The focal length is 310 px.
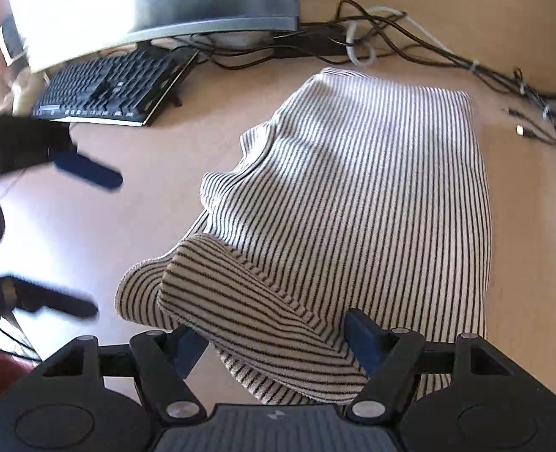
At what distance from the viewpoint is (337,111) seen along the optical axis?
0.810ft

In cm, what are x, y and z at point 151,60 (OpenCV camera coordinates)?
(-17.6, -23.4, 37.6)

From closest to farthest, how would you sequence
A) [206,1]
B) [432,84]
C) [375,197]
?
[375,197], [206,1], [432,84]

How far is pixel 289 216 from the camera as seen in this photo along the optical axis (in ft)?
0.549

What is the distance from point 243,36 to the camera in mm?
475

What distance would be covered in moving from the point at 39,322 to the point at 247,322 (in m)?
0.204

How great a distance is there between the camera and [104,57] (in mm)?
438

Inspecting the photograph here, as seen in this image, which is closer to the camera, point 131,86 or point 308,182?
point 308,182

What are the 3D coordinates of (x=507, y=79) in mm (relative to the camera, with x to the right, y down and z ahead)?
(320, -213, 324)

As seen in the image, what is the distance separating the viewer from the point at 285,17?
26.6 cm

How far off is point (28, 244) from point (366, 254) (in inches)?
12.71

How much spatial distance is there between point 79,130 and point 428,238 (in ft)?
1.558

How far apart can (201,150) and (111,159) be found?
0.378 feet

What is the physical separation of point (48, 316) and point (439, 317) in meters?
0.271

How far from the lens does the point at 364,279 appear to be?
14.4 centimetres

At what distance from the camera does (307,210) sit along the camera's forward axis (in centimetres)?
17.0

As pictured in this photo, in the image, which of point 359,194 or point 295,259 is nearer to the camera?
point 295,259

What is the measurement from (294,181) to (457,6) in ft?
1.271

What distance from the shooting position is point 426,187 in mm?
183

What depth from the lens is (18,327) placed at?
193 mm

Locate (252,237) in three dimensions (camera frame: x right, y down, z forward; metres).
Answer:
(-0.013, 0.006, 0.157)

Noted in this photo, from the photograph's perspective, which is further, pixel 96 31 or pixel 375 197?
pixel 96 31

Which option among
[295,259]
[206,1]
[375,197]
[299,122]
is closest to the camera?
[295,259]
